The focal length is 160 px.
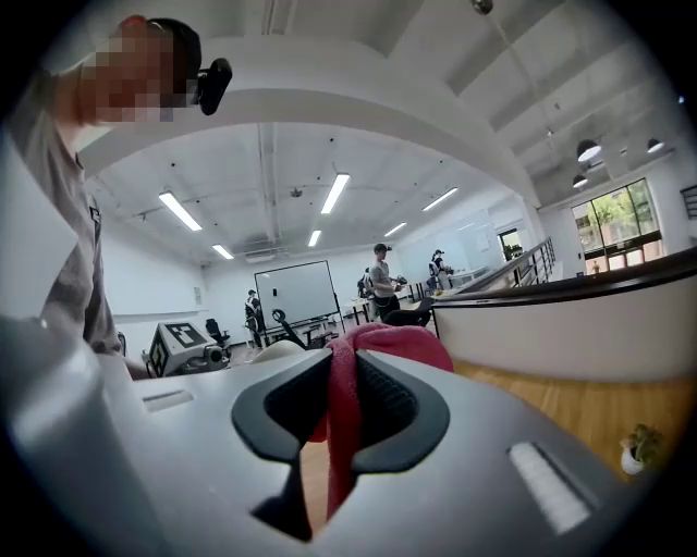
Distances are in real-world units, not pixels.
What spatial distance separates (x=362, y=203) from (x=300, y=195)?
8.896 ft

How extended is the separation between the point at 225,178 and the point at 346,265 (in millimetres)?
4451

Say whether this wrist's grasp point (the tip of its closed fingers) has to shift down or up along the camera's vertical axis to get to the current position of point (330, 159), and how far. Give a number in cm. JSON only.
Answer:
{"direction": "up", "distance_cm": 234.9}

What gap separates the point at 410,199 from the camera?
5.119 metres

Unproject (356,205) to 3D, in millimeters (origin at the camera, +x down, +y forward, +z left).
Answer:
(-2112, 4855, -275)

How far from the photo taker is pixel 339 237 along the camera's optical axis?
239.13 inches

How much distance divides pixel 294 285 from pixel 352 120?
7.569 ft

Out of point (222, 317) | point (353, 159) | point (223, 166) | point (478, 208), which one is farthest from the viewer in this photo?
point (222, 317)

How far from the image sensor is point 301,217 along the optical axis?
4711 mm

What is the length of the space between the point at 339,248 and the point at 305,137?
4.007 m

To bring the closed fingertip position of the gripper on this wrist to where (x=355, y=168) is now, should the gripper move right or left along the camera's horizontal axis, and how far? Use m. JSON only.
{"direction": "right", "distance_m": 0.183}

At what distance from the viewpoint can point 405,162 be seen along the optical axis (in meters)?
3.387

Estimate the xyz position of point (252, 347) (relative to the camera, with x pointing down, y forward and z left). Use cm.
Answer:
(237.4, 457.3, 305.1)

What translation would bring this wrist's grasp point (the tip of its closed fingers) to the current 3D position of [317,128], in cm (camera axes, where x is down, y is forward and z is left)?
(-240.6, 204.0, 48.4)

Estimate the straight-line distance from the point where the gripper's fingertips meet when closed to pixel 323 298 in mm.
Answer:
2654

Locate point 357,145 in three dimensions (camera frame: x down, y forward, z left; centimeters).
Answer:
(-246.1, 268.7, -19.2)

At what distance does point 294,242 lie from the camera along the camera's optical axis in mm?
5624

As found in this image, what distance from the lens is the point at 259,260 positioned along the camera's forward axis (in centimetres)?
531.1

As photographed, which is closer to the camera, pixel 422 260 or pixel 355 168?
pixel 355 168

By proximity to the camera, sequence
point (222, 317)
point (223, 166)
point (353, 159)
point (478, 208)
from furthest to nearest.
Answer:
point (222, 317)
point (478, 208)
point (353, 159)
point (223, 166)

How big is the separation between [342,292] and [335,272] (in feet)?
2.406

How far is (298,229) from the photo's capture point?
211.00 inches

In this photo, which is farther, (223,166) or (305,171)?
(305,171)

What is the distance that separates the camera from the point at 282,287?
2.530 meters

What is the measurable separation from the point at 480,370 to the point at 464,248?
16.790ft

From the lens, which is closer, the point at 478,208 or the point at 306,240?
the point at 478,208

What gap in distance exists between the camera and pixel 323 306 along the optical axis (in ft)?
8.805
